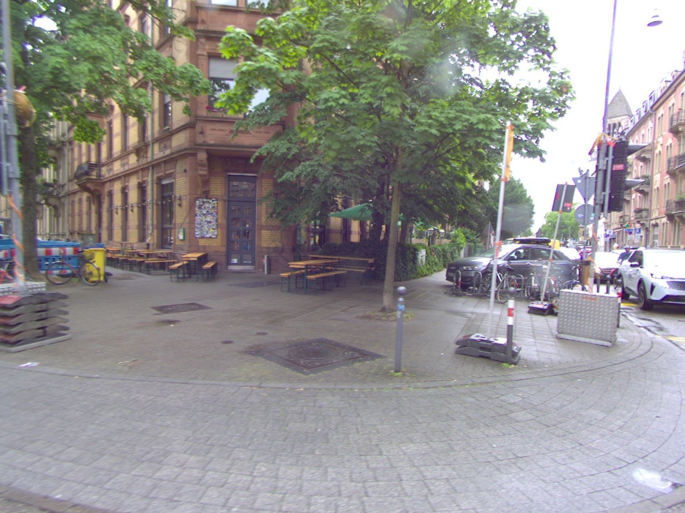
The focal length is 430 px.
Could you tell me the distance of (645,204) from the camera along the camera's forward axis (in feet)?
156

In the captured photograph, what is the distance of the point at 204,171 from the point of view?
49.2 feet

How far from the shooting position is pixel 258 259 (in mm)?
16044

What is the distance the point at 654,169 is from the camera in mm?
44675

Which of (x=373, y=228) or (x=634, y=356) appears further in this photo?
(x=373, y=228)

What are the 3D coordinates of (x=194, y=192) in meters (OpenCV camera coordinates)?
(-5.46, -2.25, 15.68)

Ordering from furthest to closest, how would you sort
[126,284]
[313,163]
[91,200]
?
[91,200] → [126,284] → [313,163]

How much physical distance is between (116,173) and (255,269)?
11.2 m

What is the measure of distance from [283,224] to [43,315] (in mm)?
10860

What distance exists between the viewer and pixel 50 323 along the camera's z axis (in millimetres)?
5870

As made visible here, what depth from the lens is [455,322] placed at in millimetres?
7974

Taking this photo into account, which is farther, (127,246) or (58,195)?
(58,195)

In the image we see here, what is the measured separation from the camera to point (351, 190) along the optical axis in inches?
424

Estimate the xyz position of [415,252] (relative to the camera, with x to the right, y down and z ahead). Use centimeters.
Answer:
(294, -16, 1746)

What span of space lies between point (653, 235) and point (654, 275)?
130 ft

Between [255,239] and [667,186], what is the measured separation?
4078cm

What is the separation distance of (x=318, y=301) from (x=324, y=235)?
9.88 metres

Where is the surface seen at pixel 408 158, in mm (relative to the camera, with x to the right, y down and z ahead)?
(1188, -1716, 7861)

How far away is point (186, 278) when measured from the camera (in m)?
13.7

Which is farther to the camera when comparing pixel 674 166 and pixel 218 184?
pixel 674 166

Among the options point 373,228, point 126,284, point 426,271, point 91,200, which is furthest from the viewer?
point 91,200

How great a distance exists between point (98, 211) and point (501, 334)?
26.7m

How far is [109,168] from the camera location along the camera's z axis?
23.0 m
